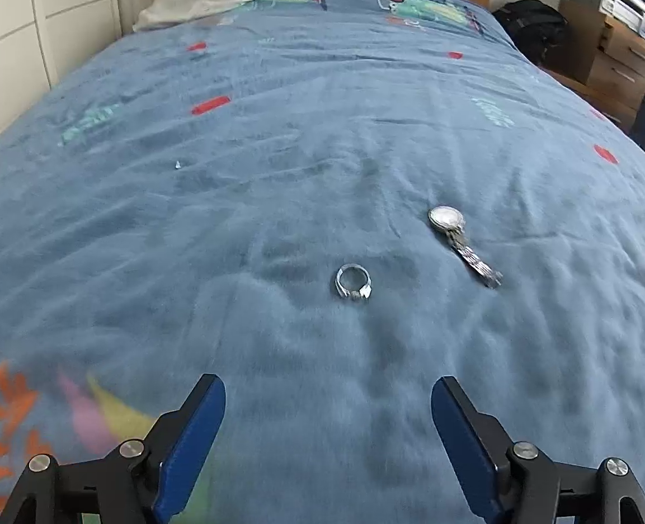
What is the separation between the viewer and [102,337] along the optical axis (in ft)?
0.523

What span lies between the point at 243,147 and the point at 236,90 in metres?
0.151

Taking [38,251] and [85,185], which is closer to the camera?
[38,251]

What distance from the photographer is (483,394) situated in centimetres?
15.1

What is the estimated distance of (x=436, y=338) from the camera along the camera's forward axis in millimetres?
170

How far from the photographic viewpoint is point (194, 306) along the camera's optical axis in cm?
17.6

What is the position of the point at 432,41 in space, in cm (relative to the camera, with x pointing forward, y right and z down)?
(67.9, 25.8, -53.8)

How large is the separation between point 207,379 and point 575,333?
20.6cm

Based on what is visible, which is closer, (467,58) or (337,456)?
(337,456)

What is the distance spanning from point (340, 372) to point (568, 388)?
0.431ft

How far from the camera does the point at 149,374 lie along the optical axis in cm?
15.0

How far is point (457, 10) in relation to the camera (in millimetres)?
961

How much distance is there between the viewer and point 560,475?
0.186 ft

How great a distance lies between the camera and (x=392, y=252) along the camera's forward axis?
0.204 metres

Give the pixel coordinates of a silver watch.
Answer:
[462,243]

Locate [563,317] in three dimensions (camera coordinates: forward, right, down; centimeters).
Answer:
(17.6, 15.1, 3.2)

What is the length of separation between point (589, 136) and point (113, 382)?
0.670 m

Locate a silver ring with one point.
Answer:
(353, 283)

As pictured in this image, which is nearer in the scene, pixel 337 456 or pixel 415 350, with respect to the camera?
pixel 337 456

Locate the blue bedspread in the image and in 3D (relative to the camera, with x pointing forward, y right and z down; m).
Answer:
(264, 131), at (0.296, -0.053, -0.120)
